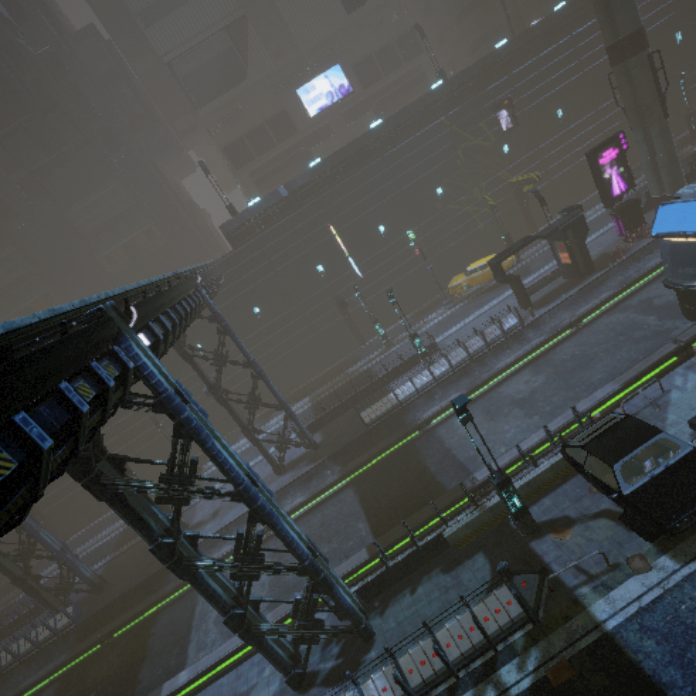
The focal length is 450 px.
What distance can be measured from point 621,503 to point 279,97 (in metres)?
49.4

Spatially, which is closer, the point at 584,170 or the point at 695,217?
the point at 695,217

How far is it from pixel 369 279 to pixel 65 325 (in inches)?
1244

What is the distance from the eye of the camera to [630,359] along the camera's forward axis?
1979 centimetres

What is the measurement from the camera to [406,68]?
164ft

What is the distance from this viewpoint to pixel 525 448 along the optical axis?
17446mm

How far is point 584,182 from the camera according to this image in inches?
1589

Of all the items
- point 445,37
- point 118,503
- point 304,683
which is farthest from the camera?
point 445,37

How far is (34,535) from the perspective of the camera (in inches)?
970

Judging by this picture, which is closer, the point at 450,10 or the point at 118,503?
the point at 118,503

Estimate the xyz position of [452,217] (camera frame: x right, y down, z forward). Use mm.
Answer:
(8894, -10775, 38653)

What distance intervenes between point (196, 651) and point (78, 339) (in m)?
17.3

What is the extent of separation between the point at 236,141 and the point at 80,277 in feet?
69.4

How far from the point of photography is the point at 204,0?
4572cm

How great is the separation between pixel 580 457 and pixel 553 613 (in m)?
4.23

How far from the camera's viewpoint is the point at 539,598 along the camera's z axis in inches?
448

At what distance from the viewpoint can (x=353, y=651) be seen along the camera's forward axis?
13.3m

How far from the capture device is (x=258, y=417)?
38111 mm

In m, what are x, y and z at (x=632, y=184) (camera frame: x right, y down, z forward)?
(16.74, -9.44, 26.66)

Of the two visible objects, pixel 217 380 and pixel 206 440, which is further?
pixel 217 380

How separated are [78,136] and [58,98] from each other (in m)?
3.03

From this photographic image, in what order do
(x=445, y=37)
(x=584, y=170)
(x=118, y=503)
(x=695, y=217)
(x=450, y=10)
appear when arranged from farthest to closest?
(x=445, y=37), (x=450, y=10), (x=584, y=170), (x=695, y=217), (x=118, y=503)

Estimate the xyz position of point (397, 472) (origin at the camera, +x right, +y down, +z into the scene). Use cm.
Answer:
(251, 630, 2215)
